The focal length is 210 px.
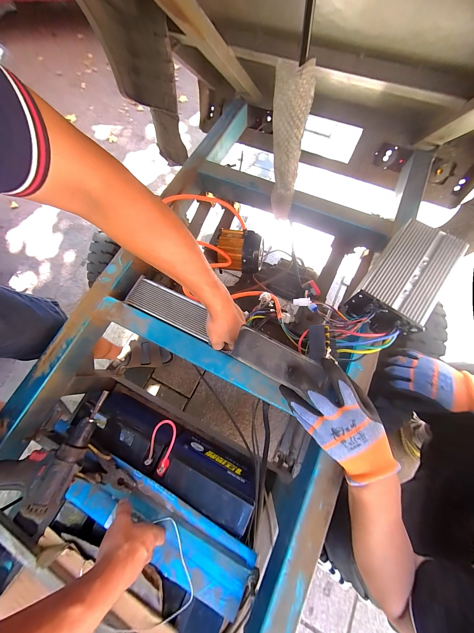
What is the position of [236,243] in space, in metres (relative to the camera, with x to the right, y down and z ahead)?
(-0.001, -0.232, 0.651)

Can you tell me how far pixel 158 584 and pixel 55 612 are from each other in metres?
0.207

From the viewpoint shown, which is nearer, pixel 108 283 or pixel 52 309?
pixel 108 283

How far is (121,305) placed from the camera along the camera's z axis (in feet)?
1.584

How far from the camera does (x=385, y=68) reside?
44.8cm

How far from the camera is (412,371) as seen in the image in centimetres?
42.4

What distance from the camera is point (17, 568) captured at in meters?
0.426

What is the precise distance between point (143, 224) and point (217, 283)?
0.136 m

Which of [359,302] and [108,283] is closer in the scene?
[359,302]

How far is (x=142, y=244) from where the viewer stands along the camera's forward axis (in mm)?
256

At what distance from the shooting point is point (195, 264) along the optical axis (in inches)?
11.65

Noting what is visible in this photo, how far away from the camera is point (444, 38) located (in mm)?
348

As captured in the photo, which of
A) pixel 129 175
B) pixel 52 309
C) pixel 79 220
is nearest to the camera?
pixel 129 175

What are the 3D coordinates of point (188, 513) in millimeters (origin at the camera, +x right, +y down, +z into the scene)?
(-97, 392, 429)

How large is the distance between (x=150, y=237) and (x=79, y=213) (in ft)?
0.258

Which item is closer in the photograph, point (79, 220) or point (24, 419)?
point (24, 419)

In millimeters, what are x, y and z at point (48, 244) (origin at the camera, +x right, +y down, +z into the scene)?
(-1036, -400, 1146)

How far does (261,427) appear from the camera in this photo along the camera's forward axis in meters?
0.862

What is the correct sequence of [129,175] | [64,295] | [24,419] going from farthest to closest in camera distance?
[64,295], [24,419], [129,175]

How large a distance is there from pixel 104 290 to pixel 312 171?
839mm

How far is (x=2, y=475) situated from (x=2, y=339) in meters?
0.248

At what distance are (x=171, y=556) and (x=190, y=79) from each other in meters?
2.352

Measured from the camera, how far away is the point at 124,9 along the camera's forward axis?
1.466ft
